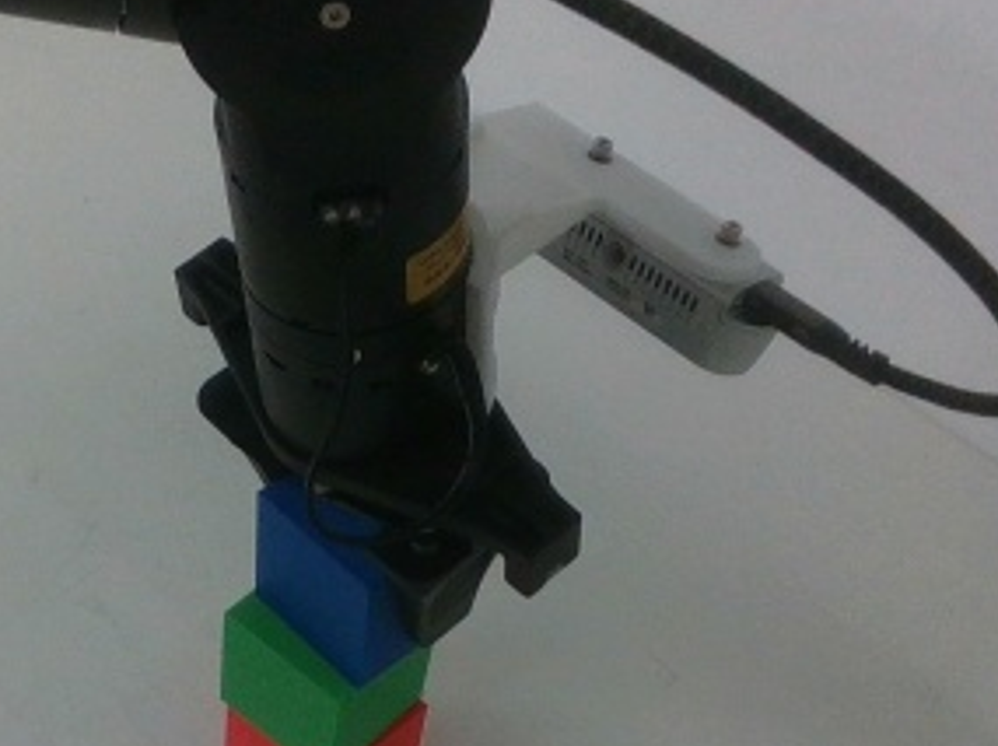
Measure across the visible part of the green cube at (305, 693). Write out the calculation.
Actual span ~ 6.0 cm
Endpoints: (221, 667), (395, 722)
Span in the image = sqrt((395 - 221)**2 + (722 - 667)**2) = 182 px
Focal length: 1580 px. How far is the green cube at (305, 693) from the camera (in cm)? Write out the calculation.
Depth = focal length * actual span / span in the image = 1580 * 6.0 / 182 = 52.1 cm
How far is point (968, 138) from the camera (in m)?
0.66
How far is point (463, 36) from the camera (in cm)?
27.7
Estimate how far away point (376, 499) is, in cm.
39.3
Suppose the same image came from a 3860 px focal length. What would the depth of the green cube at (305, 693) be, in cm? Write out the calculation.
Depth = focal length * actual span / span in the image = 3860 * 6.0 / 182 = 127.3 cm
